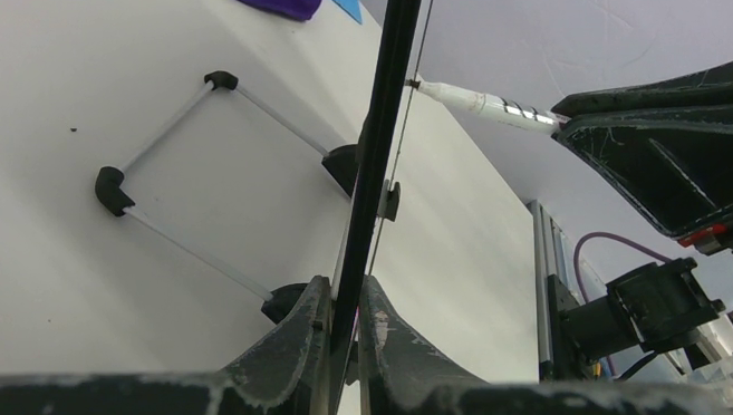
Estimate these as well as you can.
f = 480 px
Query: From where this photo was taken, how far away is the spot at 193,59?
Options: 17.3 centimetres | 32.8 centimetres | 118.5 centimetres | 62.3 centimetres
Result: 32.8 centimetres
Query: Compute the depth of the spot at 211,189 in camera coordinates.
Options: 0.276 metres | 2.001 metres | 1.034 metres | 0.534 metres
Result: 0.276 metres
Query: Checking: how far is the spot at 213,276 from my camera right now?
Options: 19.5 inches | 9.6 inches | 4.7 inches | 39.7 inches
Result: 9.6 inches
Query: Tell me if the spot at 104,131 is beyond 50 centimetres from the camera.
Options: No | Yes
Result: No
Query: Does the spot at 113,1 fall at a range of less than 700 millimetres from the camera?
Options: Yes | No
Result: Yes
